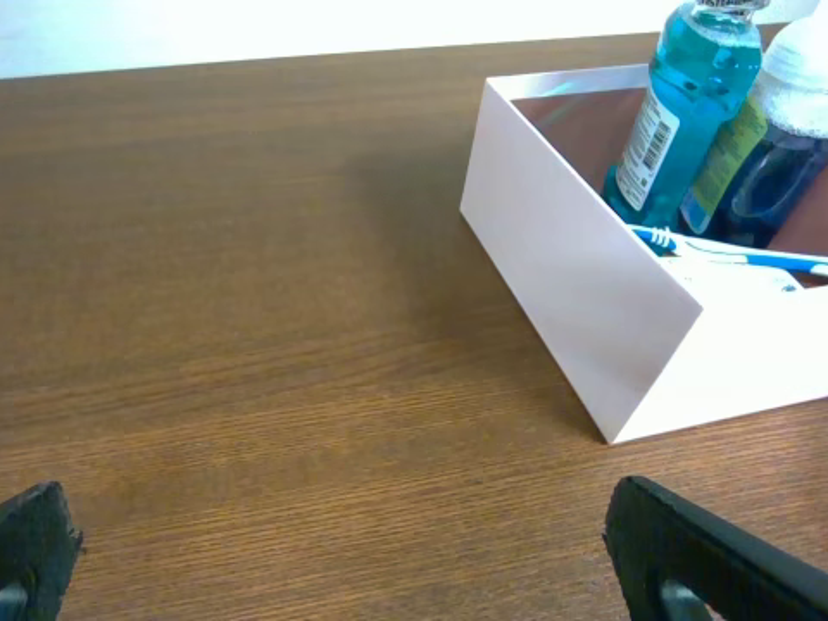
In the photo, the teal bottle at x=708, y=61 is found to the right of the gripper.
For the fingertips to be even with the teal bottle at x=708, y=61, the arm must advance 9 inches.
